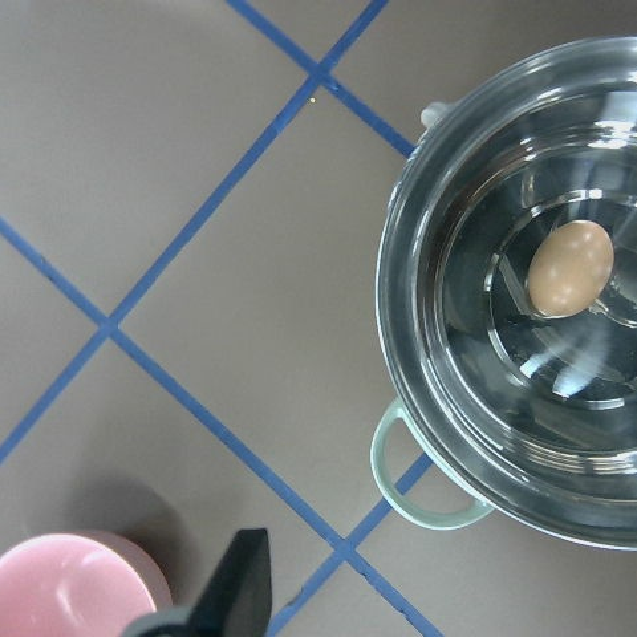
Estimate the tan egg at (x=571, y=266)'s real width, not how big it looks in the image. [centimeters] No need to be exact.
about 4 cm
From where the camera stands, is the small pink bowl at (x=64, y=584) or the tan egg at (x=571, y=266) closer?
the tan egg
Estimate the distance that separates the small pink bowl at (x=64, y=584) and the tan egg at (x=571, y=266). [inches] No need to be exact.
about 16 in
